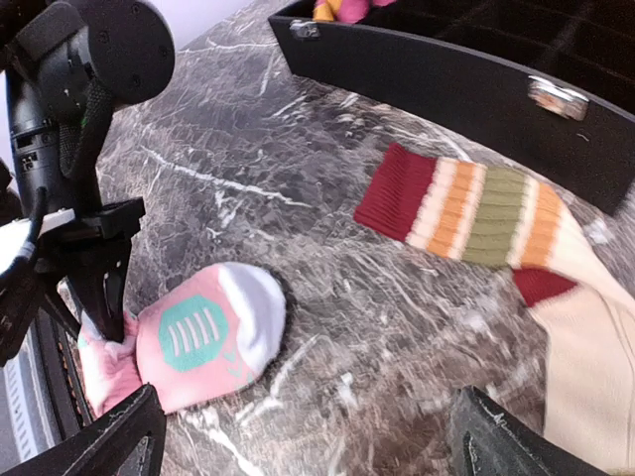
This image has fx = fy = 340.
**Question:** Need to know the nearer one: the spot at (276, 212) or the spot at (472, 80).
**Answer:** the spot at (472, 80)

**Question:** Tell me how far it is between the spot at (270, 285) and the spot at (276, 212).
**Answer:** 6.8 cm

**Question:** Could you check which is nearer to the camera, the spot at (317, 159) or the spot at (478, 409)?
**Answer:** the spot at (478, 409)

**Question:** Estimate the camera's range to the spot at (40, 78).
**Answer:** 12.2 cm

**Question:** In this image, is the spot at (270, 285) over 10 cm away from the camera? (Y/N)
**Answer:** Y

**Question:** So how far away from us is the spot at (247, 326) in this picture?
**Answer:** 18.3 cm

